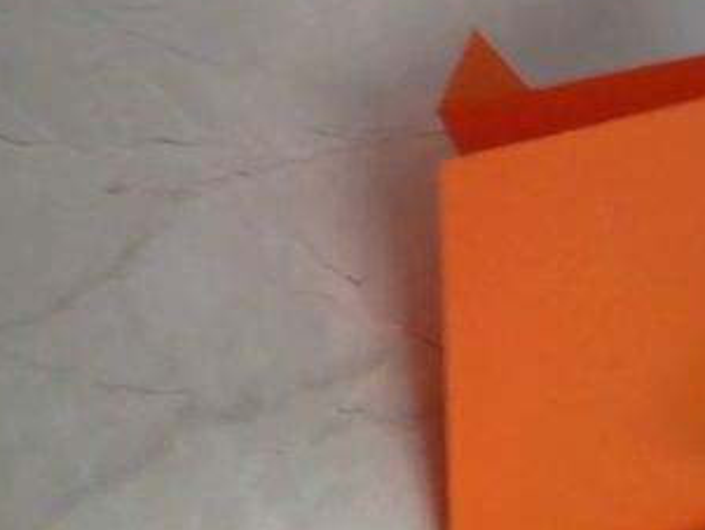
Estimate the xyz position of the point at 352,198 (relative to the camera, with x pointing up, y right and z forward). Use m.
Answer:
(0.011, 0.000, 0.163)

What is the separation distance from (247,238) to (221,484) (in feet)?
0.131

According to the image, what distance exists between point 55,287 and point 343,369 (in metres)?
0.056

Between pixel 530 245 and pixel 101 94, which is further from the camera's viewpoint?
pixel 530 245

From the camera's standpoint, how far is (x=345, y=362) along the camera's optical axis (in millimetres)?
163

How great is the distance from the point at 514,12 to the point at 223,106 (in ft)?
0.235

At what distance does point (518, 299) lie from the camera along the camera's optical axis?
0.160 metres

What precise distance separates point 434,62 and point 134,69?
0.062m

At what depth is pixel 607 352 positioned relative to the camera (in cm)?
17.5

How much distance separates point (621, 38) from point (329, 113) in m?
0.084

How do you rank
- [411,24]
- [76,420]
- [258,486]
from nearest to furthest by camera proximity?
[76,420] → [258,486] → [411,24]

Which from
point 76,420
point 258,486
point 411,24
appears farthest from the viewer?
point 411,24

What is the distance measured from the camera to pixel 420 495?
0.176 meters

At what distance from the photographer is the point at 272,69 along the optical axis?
5.95 inches

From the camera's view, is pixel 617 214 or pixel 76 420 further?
pixel 617 214

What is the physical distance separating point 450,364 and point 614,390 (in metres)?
0.038

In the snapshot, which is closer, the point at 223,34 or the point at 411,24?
the point at 223,34

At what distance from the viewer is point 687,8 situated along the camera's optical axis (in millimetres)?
229

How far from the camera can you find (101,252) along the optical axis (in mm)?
131

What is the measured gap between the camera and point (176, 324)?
13.9 centimetres

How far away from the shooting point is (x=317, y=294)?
15.8 centimetres

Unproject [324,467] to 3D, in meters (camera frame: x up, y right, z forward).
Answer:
(-0.035, -0.005, 0.160)

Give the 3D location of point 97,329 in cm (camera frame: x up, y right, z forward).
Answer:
(-0.9, -3.7, 13.0)
